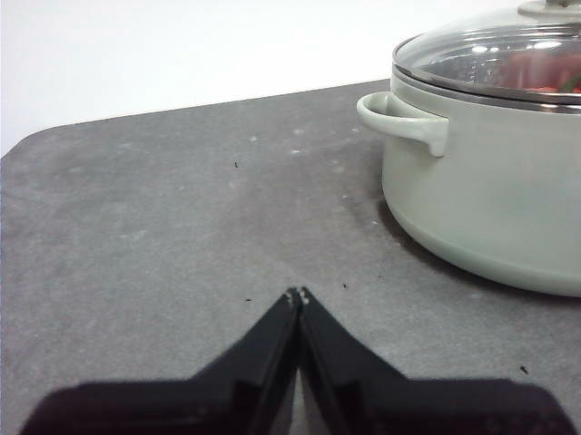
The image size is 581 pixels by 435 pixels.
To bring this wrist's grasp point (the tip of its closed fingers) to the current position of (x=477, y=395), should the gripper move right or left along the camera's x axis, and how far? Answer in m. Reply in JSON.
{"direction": "right", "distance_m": 0.024}

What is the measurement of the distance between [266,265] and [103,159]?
13.51 inches

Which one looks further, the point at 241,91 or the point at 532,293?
the point at 241,91

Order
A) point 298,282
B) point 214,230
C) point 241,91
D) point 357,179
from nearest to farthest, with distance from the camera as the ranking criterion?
point 298,282
point 214,230
point 357,179
point 241,91

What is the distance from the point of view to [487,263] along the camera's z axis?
263mm

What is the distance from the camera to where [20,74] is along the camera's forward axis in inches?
25.33

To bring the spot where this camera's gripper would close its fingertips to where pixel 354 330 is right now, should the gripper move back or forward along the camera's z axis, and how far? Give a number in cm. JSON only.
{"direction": "forward", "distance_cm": 13.7}

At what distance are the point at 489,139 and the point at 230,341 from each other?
20.0 cm

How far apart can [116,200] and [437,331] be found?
35.4cm

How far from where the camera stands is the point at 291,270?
12.87 inches

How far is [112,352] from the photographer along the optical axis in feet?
0.90

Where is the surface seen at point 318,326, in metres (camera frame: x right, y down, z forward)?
(0.005, 0.027, 0.102)

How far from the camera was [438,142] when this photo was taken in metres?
0.25

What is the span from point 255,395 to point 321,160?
0.44m

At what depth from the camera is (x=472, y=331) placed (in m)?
0.26

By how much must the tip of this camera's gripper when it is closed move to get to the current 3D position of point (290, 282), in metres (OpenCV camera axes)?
(-0.005, 0.022, 0.182)

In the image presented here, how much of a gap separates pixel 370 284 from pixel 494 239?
91mm

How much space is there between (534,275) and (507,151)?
8.0cm

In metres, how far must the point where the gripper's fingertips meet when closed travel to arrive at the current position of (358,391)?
0.07

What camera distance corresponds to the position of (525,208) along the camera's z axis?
0.23 m

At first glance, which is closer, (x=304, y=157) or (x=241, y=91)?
(x=304, y=157)

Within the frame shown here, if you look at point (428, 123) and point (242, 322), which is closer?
point (428, 123)

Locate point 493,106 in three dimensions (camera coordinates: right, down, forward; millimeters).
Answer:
(104, -60, 221)

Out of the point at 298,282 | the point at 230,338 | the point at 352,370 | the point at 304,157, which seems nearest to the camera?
the point at 352,370

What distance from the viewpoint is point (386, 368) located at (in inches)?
3.25

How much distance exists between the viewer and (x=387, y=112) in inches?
11.74

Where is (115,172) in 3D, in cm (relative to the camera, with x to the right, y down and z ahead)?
(-22.5, -5.6, 51.3)
